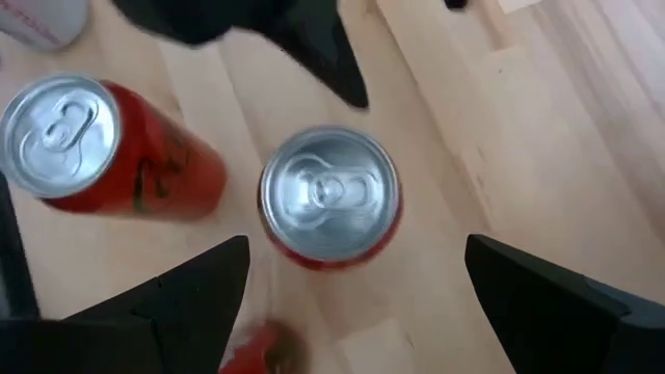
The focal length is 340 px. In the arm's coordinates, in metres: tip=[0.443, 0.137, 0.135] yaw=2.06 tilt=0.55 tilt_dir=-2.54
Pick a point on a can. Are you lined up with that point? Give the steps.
Can: at (330, 203)
Spot straight below the gripper: (360, 247)
Error right in the picture ≈ -0.011 m
Error up in the picture ≈ 0.017 m
Picture right, in the arm's axes = (cos(yaw), sin(yaw)) = (cos(2.06), sin(2.06)) = (-0.470, 0.883)
Picture up, in the arm's axes = (-sin(yaw), cos(yaw)) = (-0.883, -0.470)
Move = error right · picture right + error up · picture up = -0.011 · (-0.470, 0.883) + 0.017 · (-0.883, -0.470) = (-0.010, -0.018) m
New position = tip + move = (0.443, 0.137) + (-0.010, -0.018) = (0.433, 0.119) m
Distance to move = √((-0.010)² + (-0.018)²) = 0.021 m
Lined up (within 0.02 m)? 0.021 ≥ 0.02, so no
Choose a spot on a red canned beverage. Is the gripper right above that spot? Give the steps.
Red canned beverage: at (266, 351)
Spot straight below the gripper: (360, 247)
Error right in the picture ≈ -0.049 m
Error up in the picture ≈ -0.056 m
Picture right, in the arm's axes = (cos(yaw), sin(yaw)) = (cos(2.06), sin(2.06)) = (-0.470, 0.883)
Picture up, in the arm's axes = (-sin(yaw), cos(yaw)) = (-0.883, -0.470)
Move = error right · picture right + error up · picture up = -0.049 · (-0.470, 0.883) + (-0.056) · (-0.883, -0.470) = (0.072, -0.017) m
New position = tip + move = (0.443, 0.137) + (0.072, -0.017) = (0.515, 0.120) m
Distance to move = √(0.072² + (-0.017)²) = 0.074 m
Lined up (within 0.02 m)? 0.074 ≥ 0.02, so no
